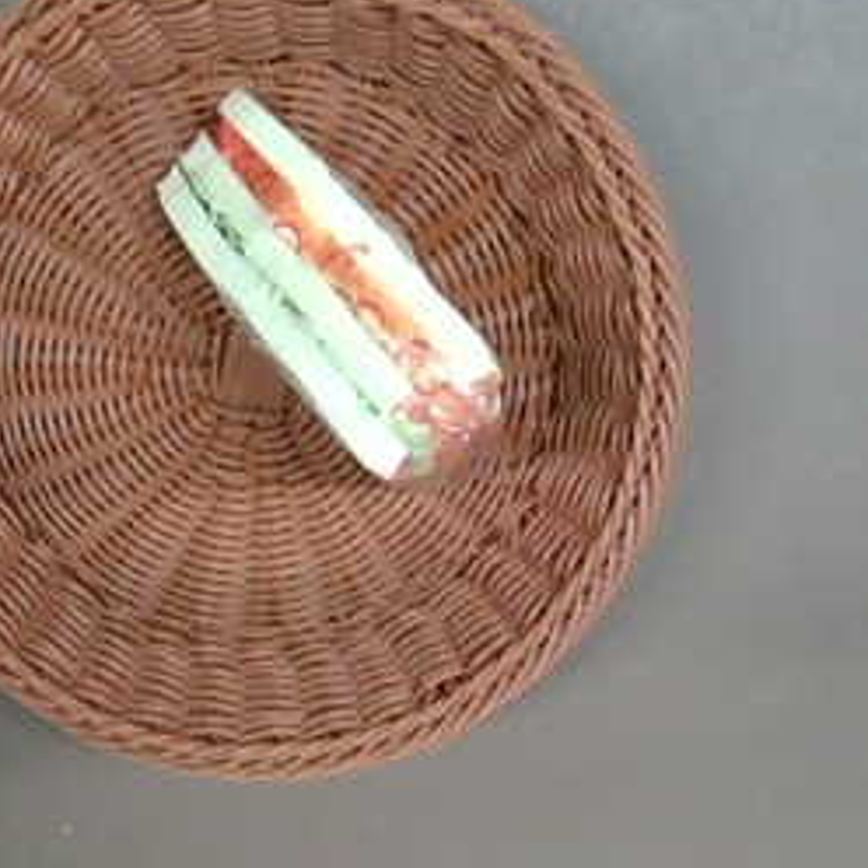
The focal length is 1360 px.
Out of the round reddish-brown basket at 36,453 and the sandwich, which is larger in reality?
(A) the sandwich
(B) the round reddish-brown basket
B
What displacement of the round reddish-brown basket at 36,453, in camera-frame left/right, up/down and forward/back, would make it coincide with the sandwich at 327,288?
(A) left: 10.6 centimetres, up: 3.9 centimetres and back: 10.0 centimetres
(B) right: 10.6 centimetres, down: 3.9 centimetres and back: 10.0 centimetres
(C) right: 10.6 centimetres, up: 3.9 centimetres and back: 10.0 centimetres
(D) left: 10.6 centimetres, down: 3.9 centimetres and back: 10.0 centimetres
C
